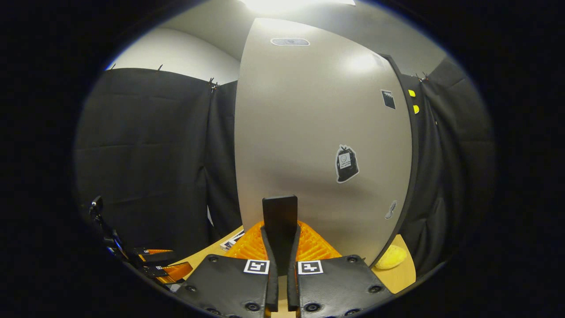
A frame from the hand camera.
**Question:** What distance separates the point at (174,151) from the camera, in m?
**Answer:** Around 0.746 m.

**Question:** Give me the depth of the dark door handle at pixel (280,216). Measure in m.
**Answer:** Around 0.102 m.

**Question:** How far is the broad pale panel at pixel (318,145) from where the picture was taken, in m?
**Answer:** Around 0.124 m.

